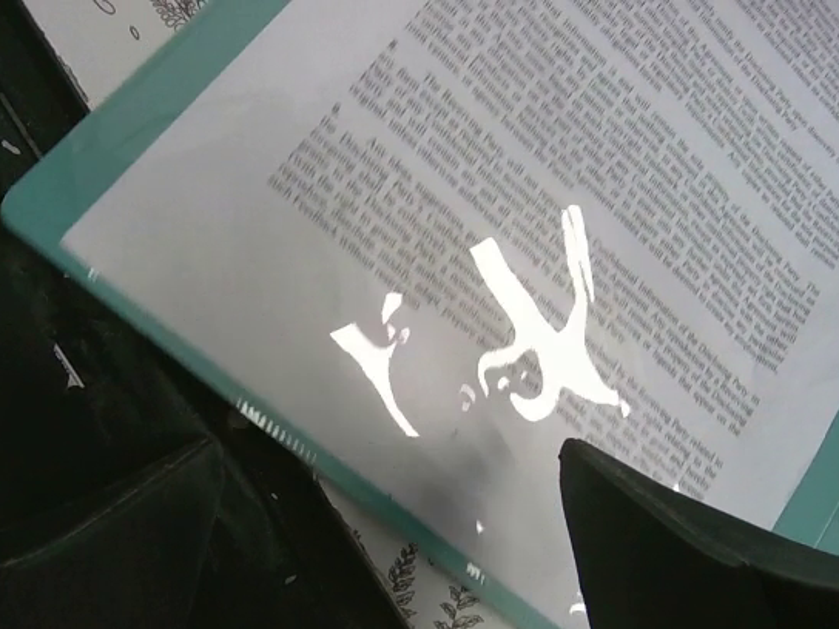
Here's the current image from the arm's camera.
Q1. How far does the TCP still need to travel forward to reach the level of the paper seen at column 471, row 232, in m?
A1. 0.061m

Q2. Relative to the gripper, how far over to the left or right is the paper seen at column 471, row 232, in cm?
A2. right: 2.3cm

